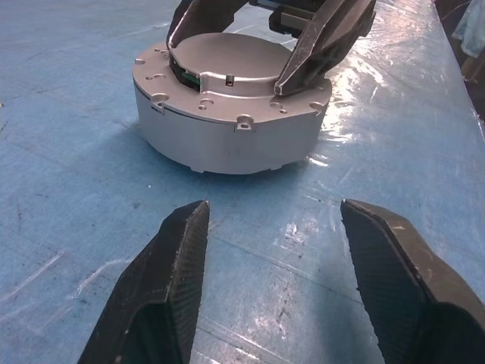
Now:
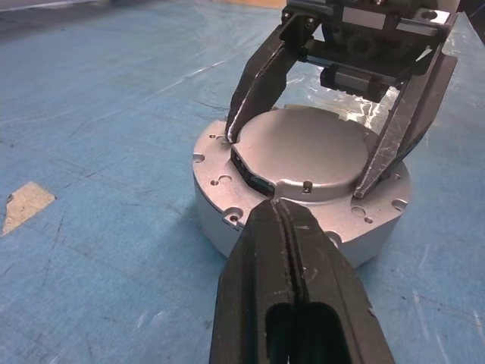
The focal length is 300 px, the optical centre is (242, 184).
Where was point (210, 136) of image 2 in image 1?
[155, 50]
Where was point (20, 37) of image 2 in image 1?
out of view
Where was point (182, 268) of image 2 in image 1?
[119, 164]
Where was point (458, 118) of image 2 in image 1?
[405, 84]
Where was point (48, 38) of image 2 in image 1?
out of view
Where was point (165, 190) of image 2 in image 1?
[115, 108]
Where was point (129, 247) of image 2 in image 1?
[72, 147]
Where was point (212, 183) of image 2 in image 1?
[147, 78]
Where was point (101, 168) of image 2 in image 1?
[54, 87]
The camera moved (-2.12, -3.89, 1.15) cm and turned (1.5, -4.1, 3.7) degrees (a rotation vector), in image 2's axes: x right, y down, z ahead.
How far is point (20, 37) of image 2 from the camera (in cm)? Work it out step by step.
Same point in image 1: out of view, so can't triangulate
Estimated depth ≈ 38.4 cm
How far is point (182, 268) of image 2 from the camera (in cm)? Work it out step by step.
Same point in image 1: (119, 164)
Lens distortion: small
Without the rotation = (119, 164) rotated by (-1.5, 4.1, -3.7) degrees = (143, 179)
Disparity in y = 179 - 268 = -89 px
Pixels from centre = 179 - 184 = -5 px
Depth = (focal length * move down - pixels from centre * move ahead) / disparity = (300 * (-3.89) - (-5) * 1.15) / (-89) = (-1167 - (-5.75)) / (-89) = -1161.25 / (-89) = 13.0 cm
